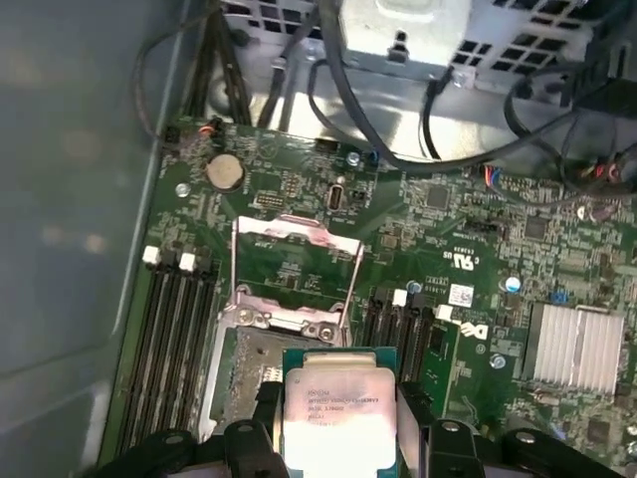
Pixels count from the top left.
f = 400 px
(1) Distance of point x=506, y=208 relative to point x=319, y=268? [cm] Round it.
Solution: 11 centimeters.
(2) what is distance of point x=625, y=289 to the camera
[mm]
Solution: 221 millimeters.
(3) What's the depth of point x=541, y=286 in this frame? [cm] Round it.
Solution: 22 centimeters.
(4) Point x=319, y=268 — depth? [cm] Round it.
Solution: 23 centimeters.
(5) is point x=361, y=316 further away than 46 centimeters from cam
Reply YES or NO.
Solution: NO.
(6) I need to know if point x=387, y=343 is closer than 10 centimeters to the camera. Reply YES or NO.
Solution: NO.
